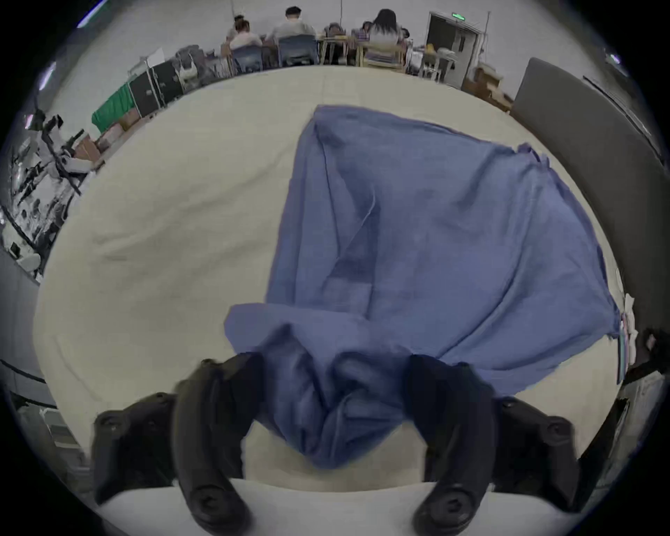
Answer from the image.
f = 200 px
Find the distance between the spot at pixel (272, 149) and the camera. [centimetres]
19.4 cm.
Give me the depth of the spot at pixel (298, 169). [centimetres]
18.2 cm.
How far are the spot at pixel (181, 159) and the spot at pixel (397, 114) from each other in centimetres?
34.7 cm.
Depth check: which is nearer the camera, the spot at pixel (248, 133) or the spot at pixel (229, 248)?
The spot at pixel (229, 248).
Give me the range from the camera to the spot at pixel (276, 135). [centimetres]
21.0 cm.
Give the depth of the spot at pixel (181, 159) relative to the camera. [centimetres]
19.5 cm.
